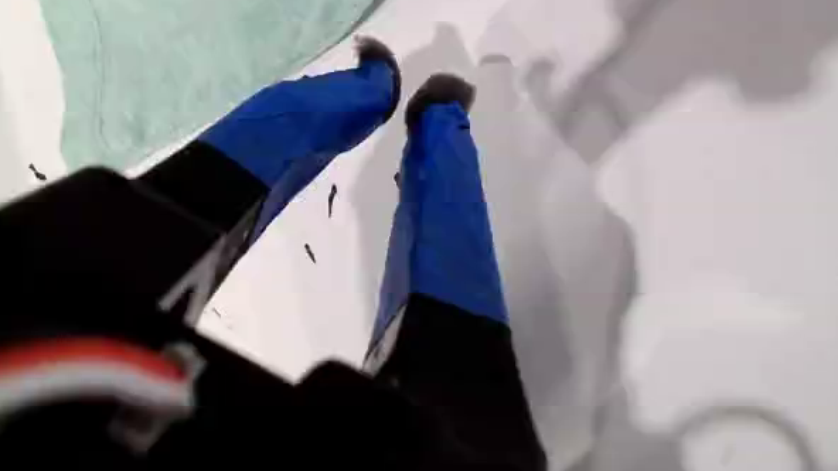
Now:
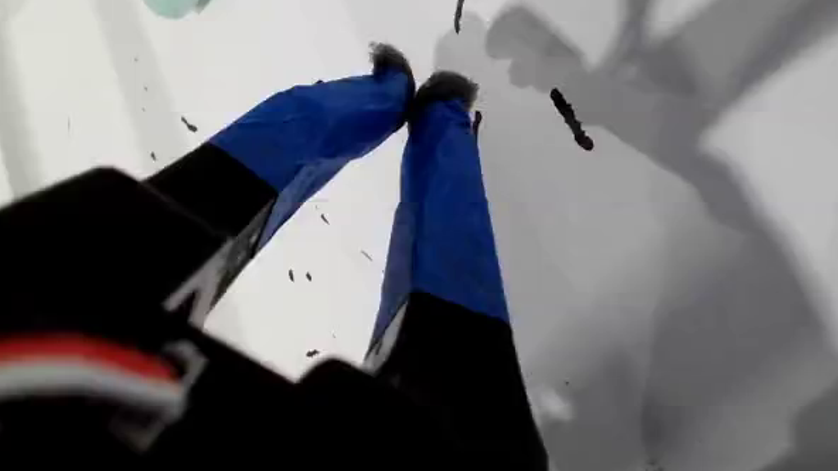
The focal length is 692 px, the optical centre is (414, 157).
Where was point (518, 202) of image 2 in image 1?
[377, 251]
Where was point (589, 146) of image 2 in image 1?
hidden
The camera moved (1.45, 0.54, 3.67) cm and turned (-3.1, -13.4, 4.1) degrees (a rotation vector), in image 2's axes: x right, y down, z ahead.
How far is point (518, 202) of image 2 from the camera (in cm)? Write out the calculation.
Match in image 1: (377, 251)
Lens distortion: small
With the camera's turn undone = (377, 251) rotated by (3.1, 13.4, -4.1) degrees = (545, 211)
Shift in x = 545 − 518 = 27 px
Pixels from centre = 545 − 414 = 131 px
Depth = (focal length × move right − pixels from centre × move ahead) ÷ shift = (692 × 1.45 − 131 × 3.67) ÷ 27 = (1003.4 − 480.77) ÷ 27 = 522.63 ÷ 27 = 19.4 cm
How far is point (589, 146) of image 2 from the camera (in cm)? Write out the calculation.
Match in image 1: hidden, so can't triangulate
Depth by eye ≈ 17.0 cm
